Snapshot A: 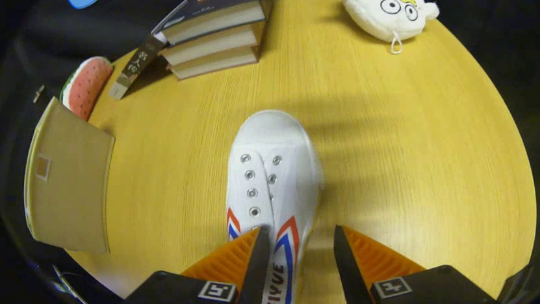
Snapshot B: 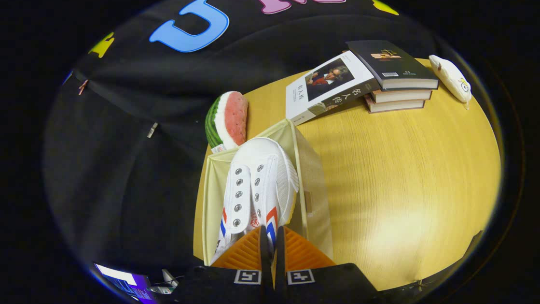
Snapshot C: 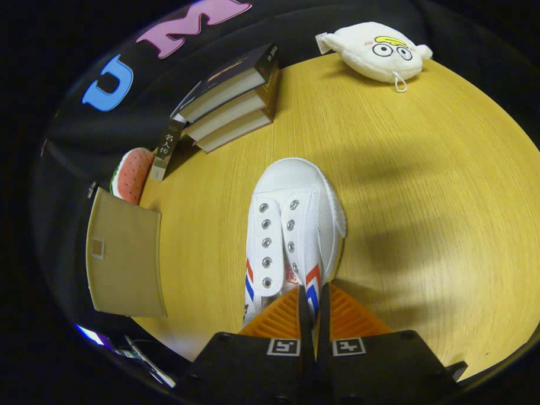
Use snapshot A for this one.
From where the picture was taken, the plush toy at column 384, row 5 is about 20.1 centimetres away.
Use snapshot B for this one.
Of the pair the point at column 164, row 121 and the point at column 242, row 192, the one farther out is the point at column 164, row 121.
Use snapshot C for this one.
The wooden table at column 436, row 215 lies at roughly 12.4 centimetres from the camera.
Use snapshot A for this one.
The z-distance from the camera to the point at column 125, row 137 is 36.1 centimetres.
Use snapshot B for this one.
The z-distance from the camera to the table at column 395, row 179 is 24.8 centimetres.
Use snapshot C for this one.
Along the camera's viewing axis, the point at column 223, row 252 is 25.5 centimetres out.
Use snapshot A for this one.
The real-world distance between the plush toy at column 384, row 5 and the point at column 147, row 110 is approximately 45.7 centimetres.
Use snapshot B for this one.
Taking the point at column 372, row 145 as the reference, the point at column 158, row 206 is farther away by 40.5 centimetres.
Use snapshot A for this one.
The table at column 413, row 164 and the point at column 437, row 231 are 8.6 centimetres apart.
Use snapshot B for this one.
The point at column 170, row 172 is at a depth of 84.7 centimetres.
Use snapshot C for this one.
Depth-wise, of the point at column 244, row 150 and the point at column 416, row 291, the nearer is the point at column 416, row 291.
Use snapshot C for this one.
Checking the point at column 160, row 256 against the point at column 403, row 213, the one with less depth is the point at column 403, row 213.
